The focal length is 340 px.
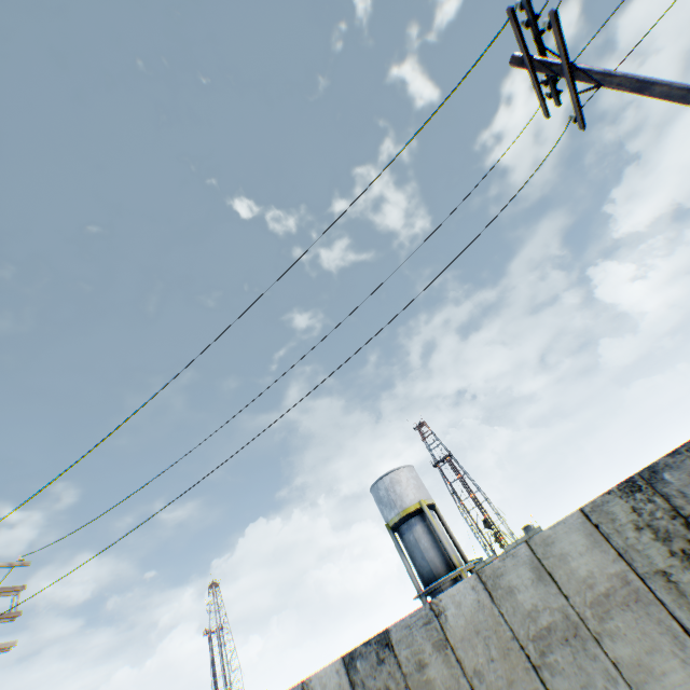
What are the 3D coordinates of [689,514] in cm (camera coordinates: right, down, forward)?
(594, 293, 595)

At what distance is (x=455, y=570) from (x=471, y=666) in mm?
17993

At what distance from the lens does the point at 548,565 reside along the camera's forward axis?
6621 millimetres

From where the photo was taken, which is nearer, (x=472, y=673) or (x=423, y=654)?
(x=472, y=673)

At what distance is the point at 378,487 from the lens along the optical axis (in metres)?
26.9

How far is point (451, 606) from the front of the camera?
281 inches

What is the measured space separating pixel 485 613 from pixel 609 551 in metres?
2.62

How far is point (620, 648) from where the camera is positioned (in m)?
5.73

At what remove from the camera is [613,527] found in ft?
20.9

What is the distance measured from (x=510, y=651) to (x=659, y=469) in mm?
4355

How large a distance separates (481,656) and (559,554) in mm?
2431

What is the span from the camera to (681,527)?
5930 mm

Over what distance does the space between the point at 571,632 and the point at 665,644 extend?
4.23 feet

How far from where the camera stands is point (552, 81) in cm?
650

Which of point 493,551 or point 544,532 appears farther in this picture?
point 493,551

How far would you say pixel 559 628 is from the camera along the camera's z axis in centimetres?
620

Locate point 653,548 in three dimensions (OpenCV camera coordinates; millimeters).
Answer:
(5372, 3534, 6000)

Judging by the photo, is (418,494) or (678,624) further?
(418,494)

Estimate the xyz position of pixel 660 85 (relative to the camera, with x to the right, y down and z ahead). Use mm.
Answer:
(4320, -3552, 4727)

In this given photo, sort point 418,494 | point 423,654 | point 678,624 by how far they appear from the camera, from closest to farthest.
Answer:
point 678,624
point 423,654
point 418,494

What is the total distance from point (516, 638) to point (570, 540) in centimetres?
206

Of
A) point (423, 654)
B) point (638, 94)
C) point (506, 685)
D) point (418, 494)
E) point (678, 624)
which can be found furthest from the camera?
point (418, 494)

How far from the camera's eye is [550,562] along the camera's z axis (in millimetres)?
6625
